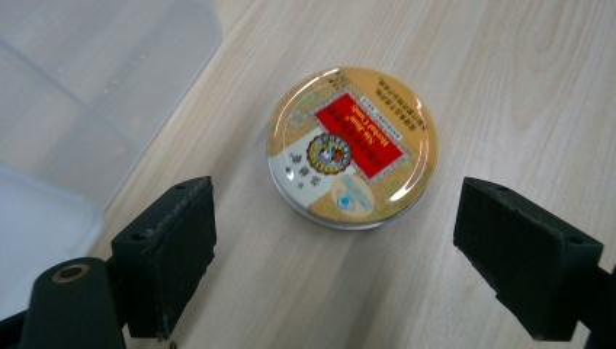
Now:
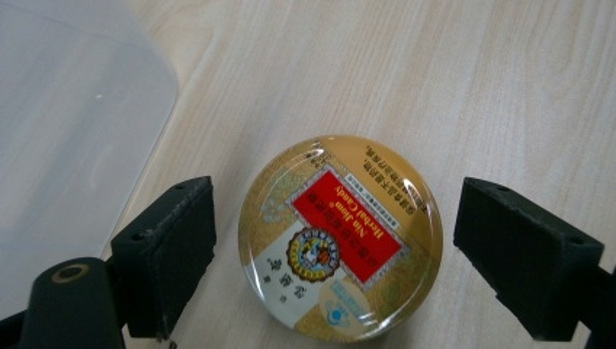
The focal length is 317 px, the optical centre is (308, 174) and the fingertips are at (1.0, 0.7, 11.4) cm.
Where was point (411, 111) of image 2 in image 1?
[417, 70]
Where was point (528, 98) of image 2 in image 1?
[515, 69]
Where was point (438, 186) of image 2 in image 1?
[438, 122]
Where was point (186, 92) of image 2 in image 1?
[228, 39]
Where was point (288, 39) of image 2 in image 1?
[318, 7]
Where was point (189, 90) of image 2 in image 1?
[231, 38]
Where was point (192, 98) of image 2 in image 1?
[232, 44]
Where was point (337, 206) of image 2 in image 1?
[351, 120]
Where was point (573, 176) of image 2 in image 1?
[551, 130]
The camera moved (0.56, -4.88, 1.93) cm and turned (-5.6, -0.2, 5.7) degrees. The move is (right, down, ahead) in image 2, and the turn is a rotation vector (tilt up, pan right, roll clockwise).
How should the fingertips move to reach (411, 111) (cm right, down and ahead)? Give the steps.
In image 1: (417, 70)
Lens distortion: small
Without the rotation = (417, 70) rotated by (5.6, 0.2, -5.7) degrees = (410, 23)
Shift in y = 23 - 111 = -88 px
Pixels from centre = 23 - 174 = -151 px
Depth = (focal length * move down - pixels from centre * move ahead) / shift = (317 * (-4.88) - (-151) * 1.93) / (-88) = (-1546.96 - (-291.43)) / (-88) = -1255.53 / (-88) = 14.3 cm
Right of the camera = (x - centre x) * depth / focal length = (411 - 308) * 14.3 / 317 = 4.6 cm
Down from the camera = (y - centre y) * depth / focal length = (111 - 174) * 14.3 / 317 = -2.8 cm
From the fingertips = (right, down, depth) - fingertips = (4.6, -2.8, 14.3) - (1.0, 0.7, 11.4) = (3.6, -3.5, 2.9) cm
Between the fingers? no
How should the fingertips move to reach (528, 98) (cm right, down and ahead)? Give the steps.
In image 1: (515, 69)
Lens distortion: small
Without the rotation = (515, 69) rotated by (5.6, 0.2, -5.7) degrees = (512, 12)
Shift in y = 12 - 98 = -86 px
Pixels from centre = 12 - 174 = -162 px
Depth = (focal length * move down - pixels from centre * move ahead) / shift = (317 * (-4.88) - (-162) * 1.93) / (-86) = (-1546.96 - (-312.66)) / (-86) = -1234.3 / (-86) = 14.4 cm
Right of the camera = (x - centre x) * depth / focal length = (528 - 308) * 14.4 / 317 = 10.0 cm
Down from the camera = (y - centre y) * depth / focal length = (98 - 174) * 14.4 / 317 = -3.5 cm
From the fingertips = (right, down, depth) - fingertips = (10.0, -3.5, 14.4) - (1.0, 0.7, 11.4) = (9.0, -4.2, 3.0) cm
Between the fingers? no
